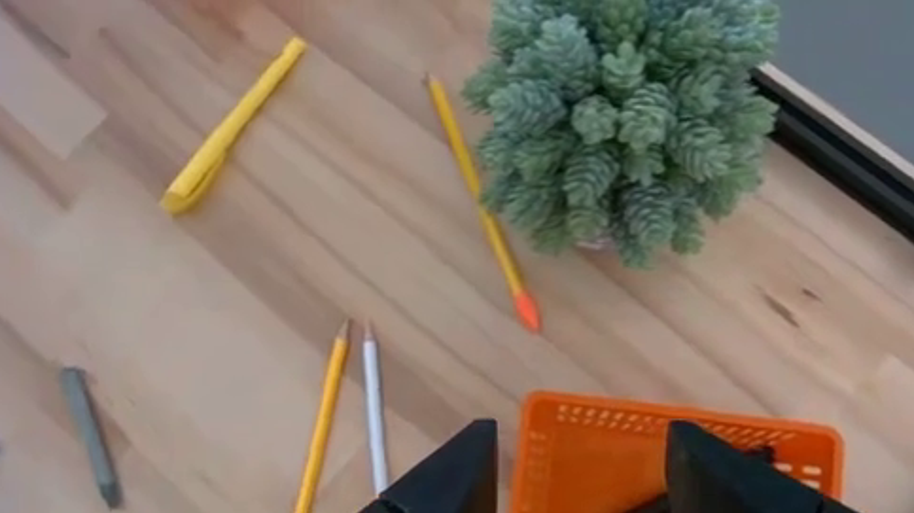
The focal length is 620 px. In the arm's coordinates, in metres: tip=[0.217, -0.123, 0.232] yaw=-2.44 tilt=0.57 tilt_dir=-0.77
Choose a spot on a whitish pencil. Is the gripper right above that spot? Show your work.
Whitish pencil: pixel (369, 337)
Going straight down, the gripper lands at: (578, 462)
Gap right in the picture ≈ -0.120 m
Gap up in the picture ≈ 0.072 m
Picture right, in the arm's axes = (cos(yaw), sin(yaw)) = (cos(-2.44), sin(-2.44)) = (-0.764, -0.645)
Picture up, in the arm's axes = (-sin(yaw), cos(yaw)) = (0.645, -0.764)
Move = gap right × picture right + gap up × picture up = -0.120 × (-0.764, -0.645) + 0.072 × (0.645, -0.764) = (0.138, 0.022) m
Target = tip + move = (0.217, -0.123) + (0.138, 0.022) = (0.355, -0.101) m
Length of the move = √(0.138² + 0.022²) = 0.140 m
Lined up (within 0.02 m)? 0.140 ≥ 0.02, so no
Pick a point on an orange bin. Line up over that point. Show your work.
Orange bin: pixel (593, 440)
Going straight down, the gripper lands at: (578, 462)
Gap right in the picture ≈ 0.009 m
Gap up in the picture ≈ 0.012 m
Picture right, in the arm's axes = (cos(yaw), sin(yaw)) = (cos(-2.44), sin(-2.44)) = (-0.764, -0.645)
Picture up, in the arm's axes = (-sin(yaw), cos(yaw)) = (0.645, -0.764)
Move = gap right × picture right + gap up × picture up = 0.009 × (-0.764, -0.645) + 0.012 × (0.645, -0.764) = (0.001, -0.015) m
Target = tip + move = (0.217, -0.123) + (0.001, -0.015) = (0.218, -0.138) m
Length of the move = √(0.001² + (-0.015)²) = 0.015 m
Lined up before moving (within 0.02 m)? 0.015 < 0.02, so yes
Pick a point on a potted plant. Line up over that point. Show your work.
Potted plant: pixel (621, 144)
Going straight down, the gripper lands at: (578, 462)
Gap right in the picture ≈ 0.020 m
Gap up in the picture ≈ 0.129 m
Picture right, in the arm's axes = (cos(yaw), sin(yaw)) = (cos(-2.44), sin(-2.44)) = (-0.764, -0.645)
Picture up, in the arm's axes = (-sin(yaw), cos(yaw)) = (0.645, -0.764)
Move = gap right × picture right + gap up × picture up = 0.020 × (-0.764, -0.645) + 0.129 × (0.645, -0.764) = (0.068, -0.111) m
Target = tip + move = (0.217, -0.123) + (0.068, -0.111) = (0.285, -0.234) m
Length of the move = √(0.068² + (-0.111)²) = 0.130 m
Lined up before moving (within 0.02 m)? 0.130 ≥ 0.02, so no
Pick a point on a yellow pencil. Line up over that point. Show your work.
Yellow pencil: pixel (525, 305)
Going straight down, the gripper lands at: (578, 462)
Gap right in the picture ≈ -0.029 m
Gap up in the picture ≈ 0.088 m
Picture right, in the arm's axes = (cos(yaw), sin(yaw)) = (cos(-2.44), sin(-2.44)) = (-0.764, -0.645)
Picture up, in the arm's axes = (-sin(yaw), cos(yaw)) = (0.645, -0.764)
Move = gap right × picture right + gap up × picture up = -0.029 × (-0.764, -0.645) + 0.088 × (0.645, -0.764) = (0.079, -0.049) m
Target = tip + move = (0.217, -0.123) + (0.079, -0.049) = (0.296, -0.172) m
Length of the move = √(0.079² + (-0.049)²) = 0.093 m
Lined up before moving (within 0.02 m)? 0.093 ≥ 0.02, so no
